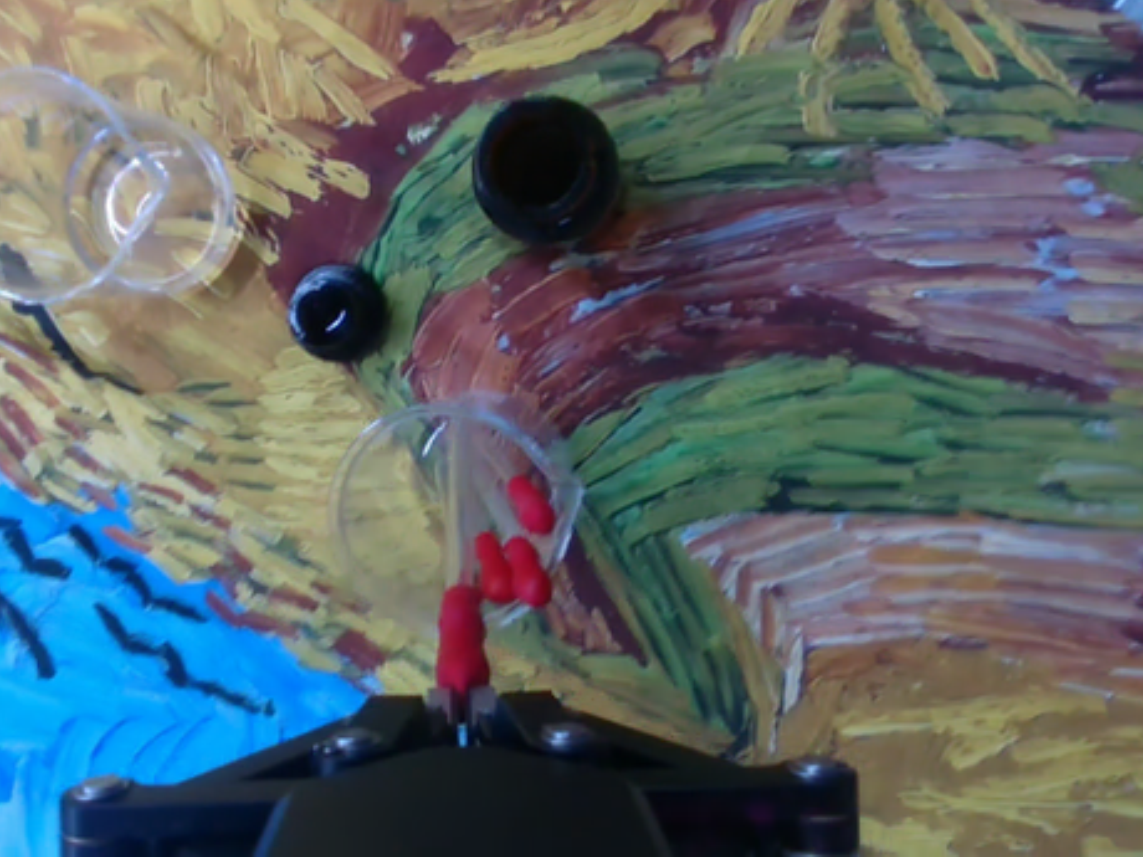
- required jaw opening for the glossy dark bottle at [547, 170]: 5.3 cm
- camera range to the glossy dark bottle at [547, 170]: 39.6 cm
